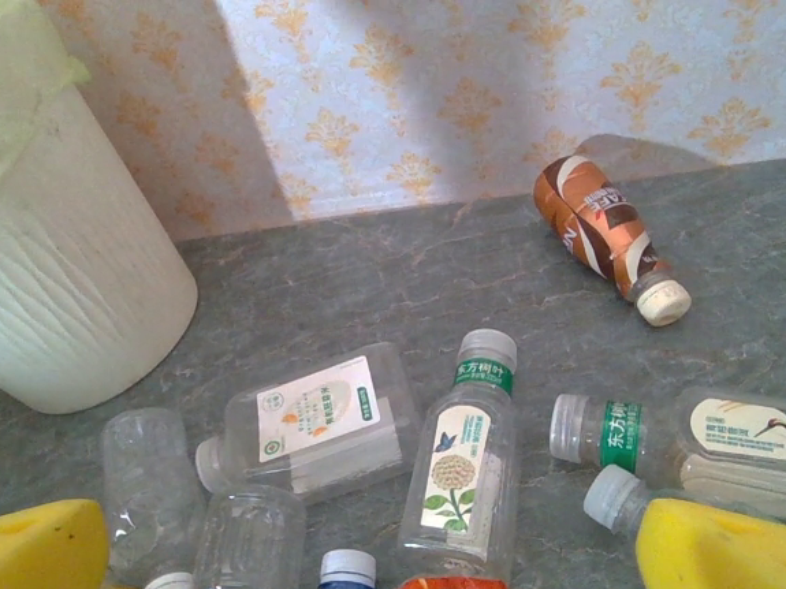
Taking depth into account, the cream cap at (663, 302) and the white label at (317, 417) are 25.3 centimetres apart.
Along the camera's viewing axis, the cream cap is 37.0 centimetres out.
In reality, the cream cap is 3.2 centimetres wide.
